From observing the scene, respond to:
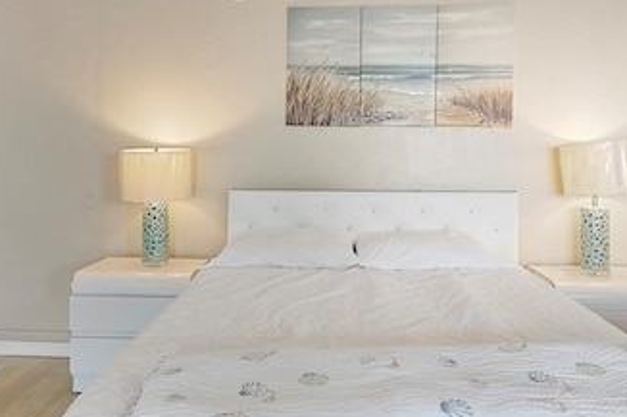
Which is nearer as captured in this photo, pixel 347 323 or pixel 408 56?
pixel 347 323

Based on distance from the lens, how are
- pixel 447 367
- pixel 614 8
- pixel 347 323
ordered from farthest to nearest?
pixel 614 8
pixel 347 323
pixel 447 367

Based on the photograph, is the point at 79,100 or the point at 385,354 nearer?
the point at 385,354

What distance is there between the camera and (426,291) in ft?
7.69

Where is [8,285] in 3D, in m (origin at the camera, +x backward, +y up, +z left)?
(-3.39, -0.43, 1.77)

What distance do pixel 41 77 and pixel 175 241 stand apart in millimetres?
1235

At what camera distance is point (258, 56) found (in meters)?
3.16

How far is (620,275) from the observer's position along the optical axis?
2844 mm

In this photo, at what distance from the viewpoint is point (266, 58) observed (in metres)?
3.16

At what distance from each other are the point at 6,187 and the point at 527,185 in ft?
9.78

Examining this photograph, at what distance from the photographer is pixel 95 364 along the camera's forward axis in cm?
292

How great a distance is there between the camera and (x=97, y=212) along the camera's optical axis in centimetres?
333

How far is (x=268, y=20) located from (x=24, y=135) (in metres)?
1.57

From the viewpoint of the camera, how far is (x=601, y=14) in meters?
2.98

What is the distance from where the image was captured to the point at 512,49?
303 cm

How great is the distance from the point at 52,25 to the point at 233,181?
1.39 metres

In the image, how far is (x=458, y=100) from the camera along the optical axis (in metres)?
3.08

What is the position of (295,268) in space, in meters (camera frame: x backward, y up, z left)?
(-2.74, -0.28, 0.08)

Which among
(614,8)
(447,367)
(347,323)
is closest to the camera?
(447,367)

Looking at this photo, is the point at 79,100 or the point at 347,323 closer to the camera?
the point at 347,323

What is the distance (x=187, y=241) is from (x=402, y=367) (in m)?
2.12

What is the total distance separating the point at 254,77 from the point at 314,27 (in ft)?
1.44

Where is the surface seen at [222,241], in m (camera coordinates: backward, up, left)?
(-3.28, -0.18, 0.52)
